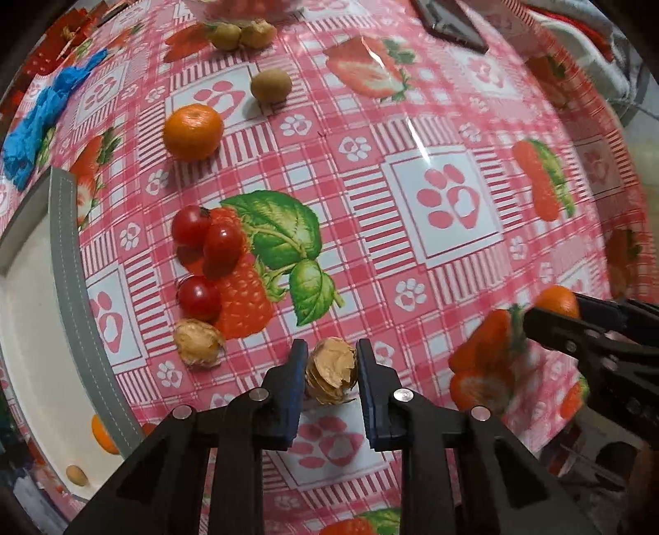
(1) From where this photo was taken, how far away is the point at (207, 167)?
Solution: approximately 0.133 m
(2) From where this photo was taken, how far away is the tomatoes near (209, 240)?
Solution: approximately 0.117 m
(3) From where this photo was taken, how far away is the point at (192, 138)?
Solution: approximately 0.106 m
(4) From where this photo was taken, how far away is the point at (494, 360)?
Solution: approximately 0.144 m
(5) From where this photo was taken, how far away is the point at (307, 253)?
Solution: approximately 0.137 m
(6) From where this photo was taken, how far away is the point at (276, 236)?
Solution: approximately 0.136 m
